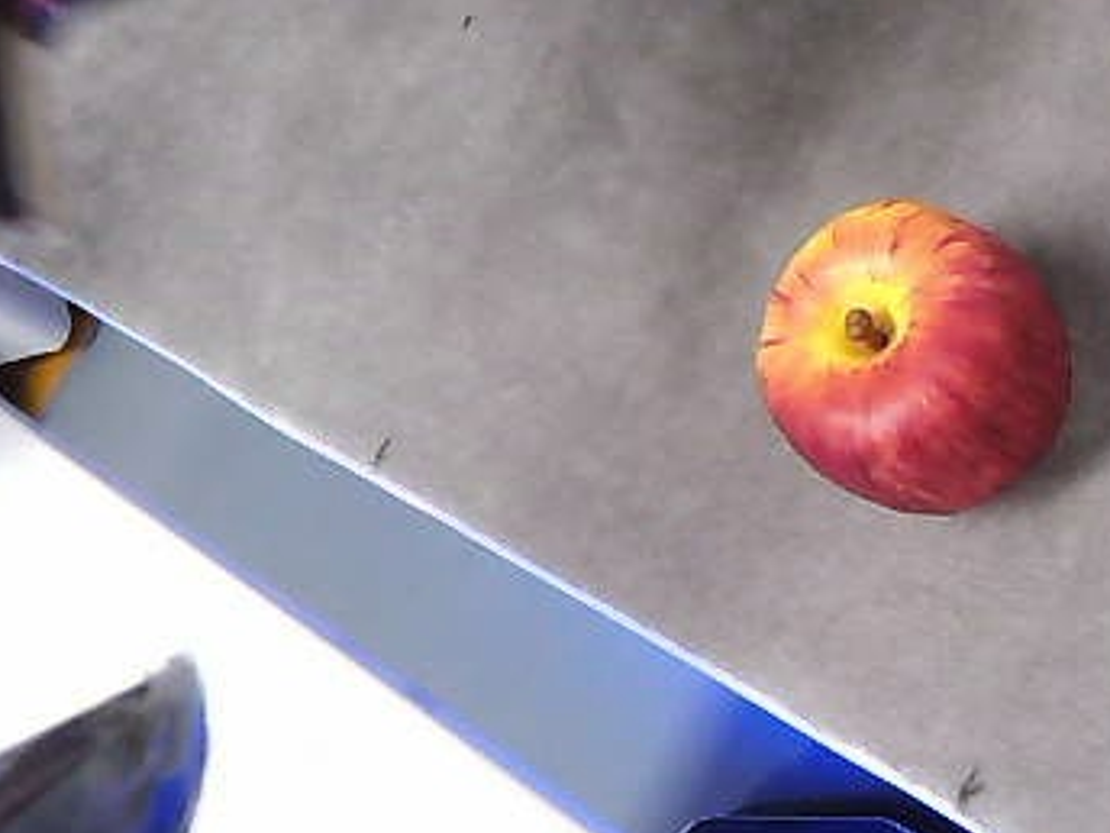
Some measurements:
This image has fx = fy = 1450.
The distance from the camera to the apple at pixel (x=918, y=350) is 319 mm.
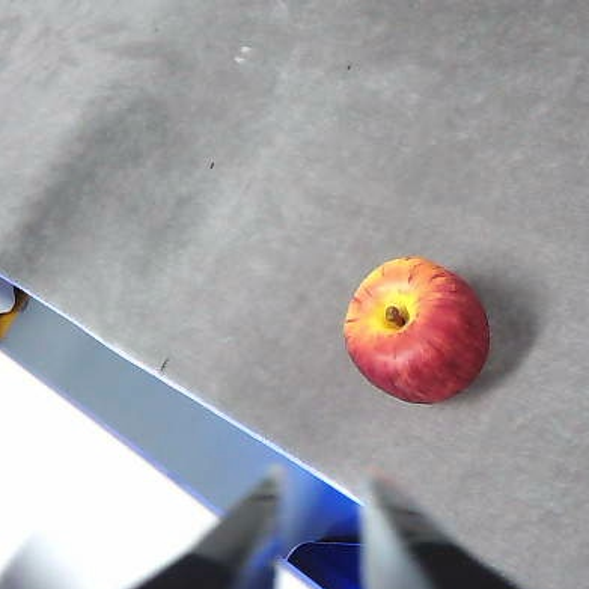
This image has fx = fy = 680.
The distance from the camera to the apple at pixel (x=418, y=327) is 320 mm.
